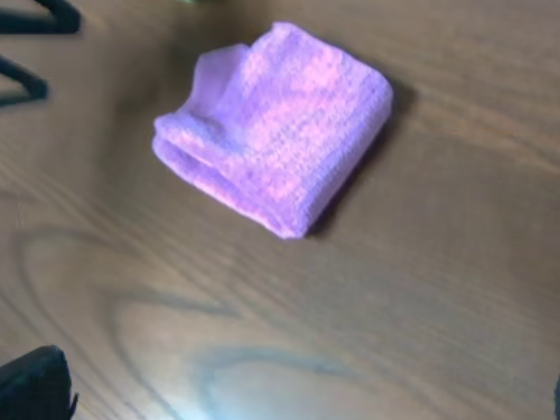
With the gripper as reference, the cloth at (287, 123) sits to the left.
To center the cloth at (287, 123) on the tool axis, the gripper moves 1.8 cm to the left and 2.5 cm down.
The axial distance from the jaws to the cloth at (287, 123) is 28.1 cm.
